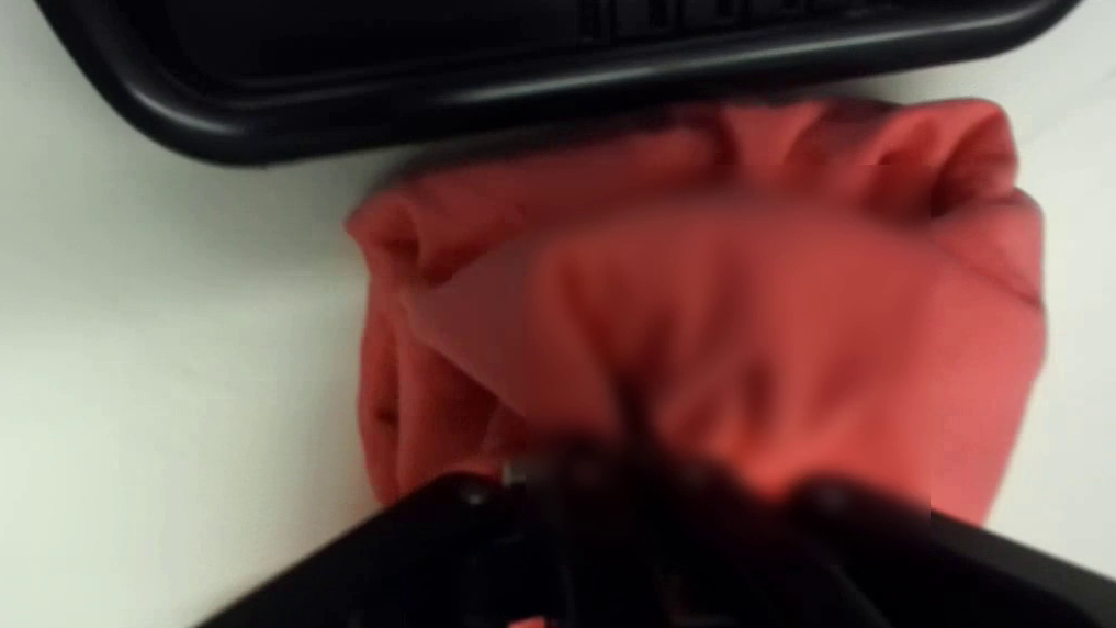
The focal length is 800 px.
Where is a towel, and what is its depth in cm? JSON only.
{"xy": [842, 326], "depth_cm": 14.5}
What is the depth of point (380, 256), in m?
0.195
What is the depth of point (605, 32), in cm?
20.3
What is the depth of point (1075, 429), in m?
0.267
